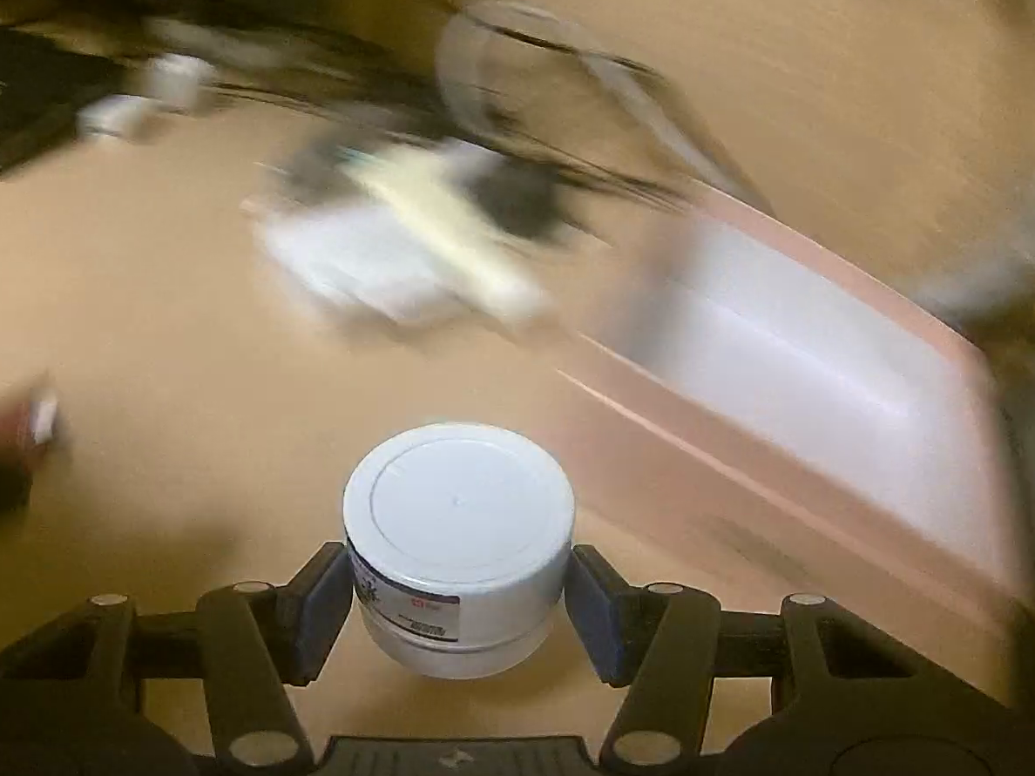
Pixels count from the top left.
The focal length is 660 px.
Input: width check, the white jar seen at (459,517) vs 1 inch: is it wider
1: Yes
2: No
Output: 1
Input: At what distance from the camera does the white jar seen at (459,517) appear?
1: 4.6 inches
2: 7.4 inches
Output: 1
